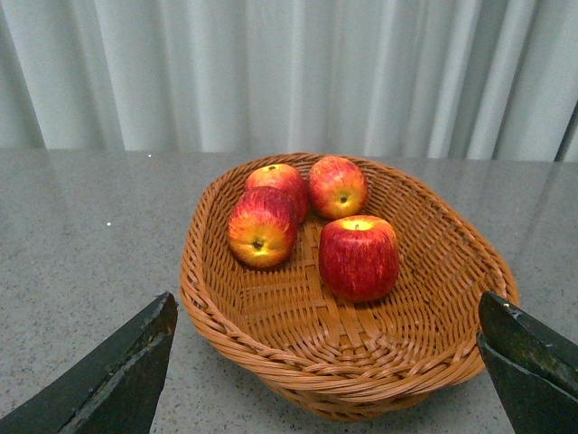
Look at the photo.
For the fingers to line up with the apple located at 358,244, the hand should shift 4.3 cm to the right.
The forward distance from the fingertips along the gripper's axis to the apple located at 358,244 is 14.8 cm.
